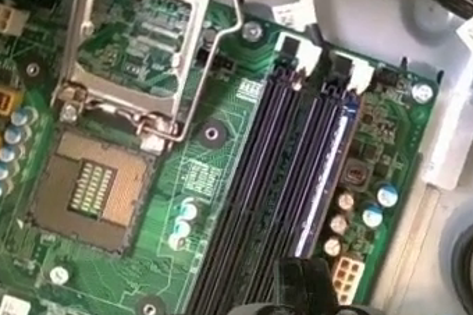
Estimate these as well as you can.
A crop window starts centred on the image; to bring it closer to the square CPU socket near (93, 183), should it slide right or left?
Left
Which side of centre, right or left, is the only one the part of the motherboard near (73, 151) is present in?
Left
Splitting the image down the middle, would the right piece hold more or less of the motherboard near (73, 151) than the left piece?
Less
